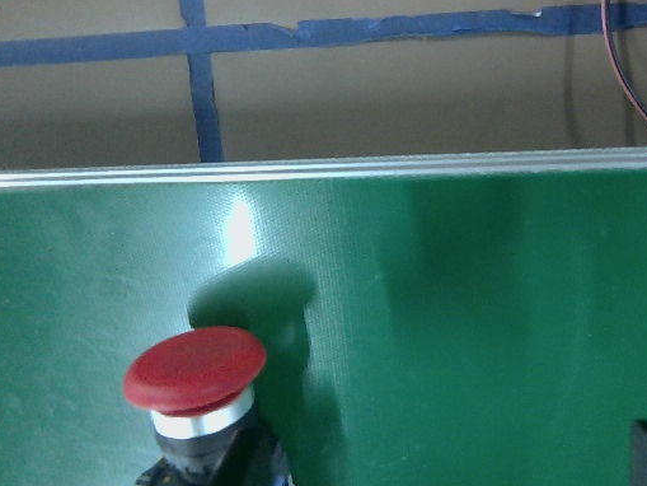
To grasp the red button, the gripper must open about 2.5 cm.
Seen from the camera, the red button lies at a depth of 16.7 cm.
